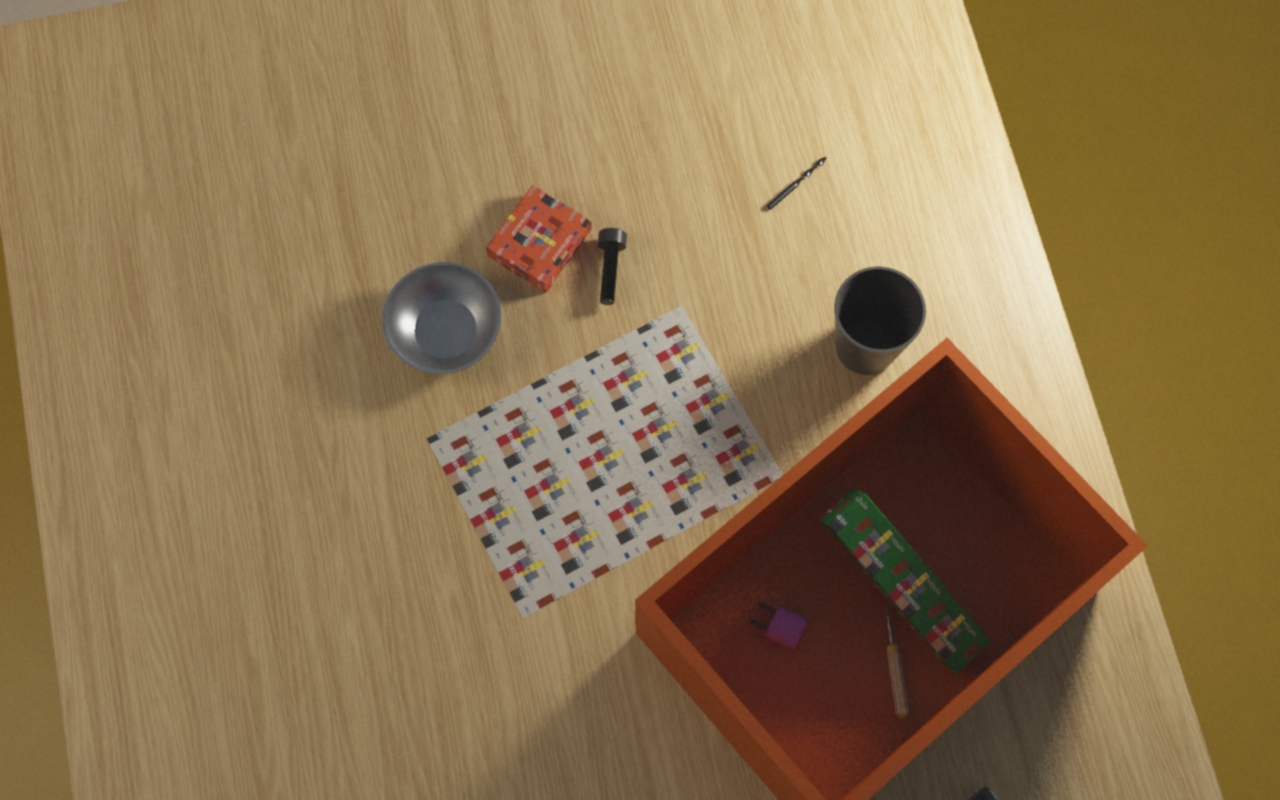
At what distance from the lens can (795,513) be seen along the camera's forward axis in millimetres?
1692

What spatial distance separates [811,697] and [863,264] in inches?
17.97

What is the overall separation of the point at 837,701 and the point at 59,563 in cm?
77.8

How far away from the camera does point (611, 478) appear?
1.706m

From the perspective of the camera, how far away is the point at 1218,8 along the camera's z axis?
114.92 inches

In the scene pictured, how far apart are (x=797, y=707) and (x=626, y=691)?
166 mm

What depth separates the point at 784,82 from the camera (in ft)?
6.041

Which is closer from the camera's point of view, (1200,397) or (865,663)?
(865,663)

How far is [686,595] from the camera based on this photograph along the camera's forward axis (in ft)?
5.281

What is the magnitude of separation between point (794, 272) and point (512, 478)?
1.200 feet

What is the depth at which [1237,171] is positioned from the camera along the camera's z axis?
111.24 inches

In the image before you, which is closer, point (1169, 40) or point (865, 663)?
point (865, 663)

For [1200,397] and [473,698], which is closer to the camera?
[473,698]

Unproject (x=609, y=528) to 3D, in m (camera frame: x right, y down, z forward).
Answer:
(-0.030, 0.128, 1.691)

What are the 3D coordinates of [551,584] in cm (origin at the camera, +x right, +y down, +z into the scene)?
(-8.7, 18.2, 167.3)

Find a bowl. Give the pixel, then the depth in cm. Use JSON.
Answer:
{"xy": [441, 318], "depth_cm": 175.4}

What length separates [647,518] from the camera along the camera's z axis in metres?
1.694

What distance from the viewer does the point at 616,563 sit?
168.0cm
